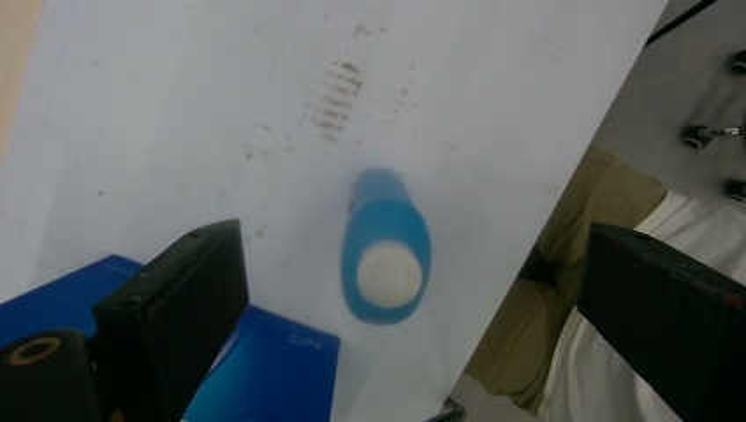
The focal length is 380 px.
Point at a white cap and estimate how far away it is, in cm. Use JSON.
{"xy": [389, 271], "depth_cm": 18.2}
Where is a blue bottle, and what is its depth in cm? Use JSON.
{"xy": [387, 238], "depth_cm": 19.9}
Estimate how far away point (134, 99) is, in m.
0.346
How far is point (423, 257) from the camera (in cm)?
20.6
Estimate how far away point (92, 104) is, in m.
0.345
